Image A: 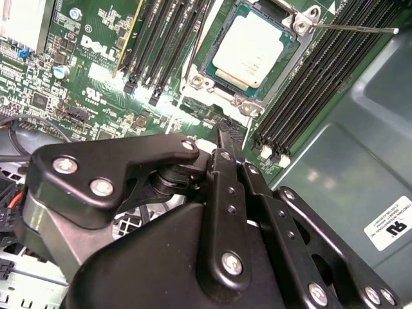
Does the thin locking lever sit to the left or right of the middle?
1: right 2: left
1
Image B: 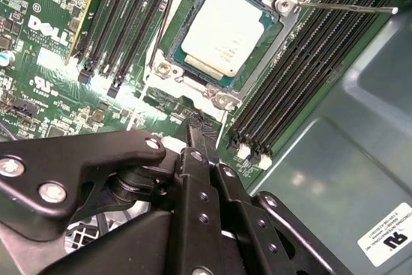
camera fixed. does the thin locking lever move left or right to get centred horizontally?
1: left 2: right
1
